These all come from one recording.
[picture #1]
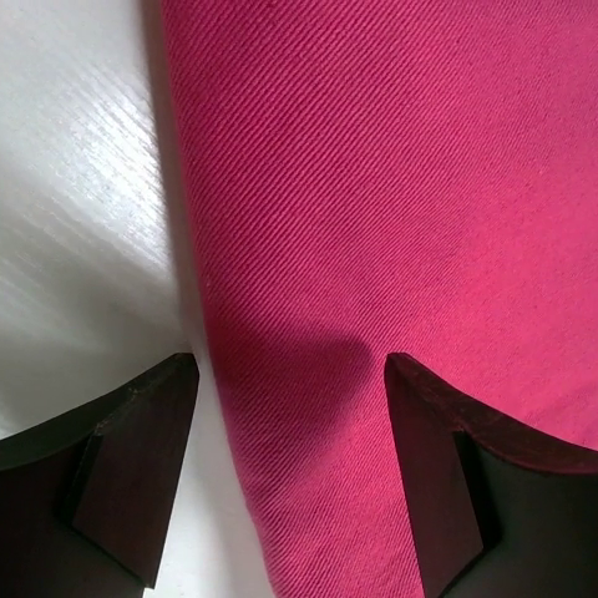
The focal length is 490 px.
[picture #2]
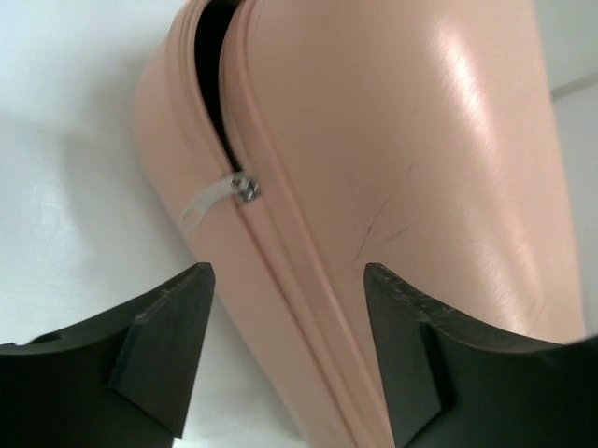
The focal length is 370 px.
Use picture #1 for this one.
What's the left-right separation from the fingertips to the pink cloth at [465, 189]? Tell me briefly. Maybe 2 inches to the right.
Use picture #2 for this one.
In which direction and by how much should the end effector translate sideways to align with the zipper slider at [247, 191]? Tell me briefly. Best guess: 1 inch to the left.
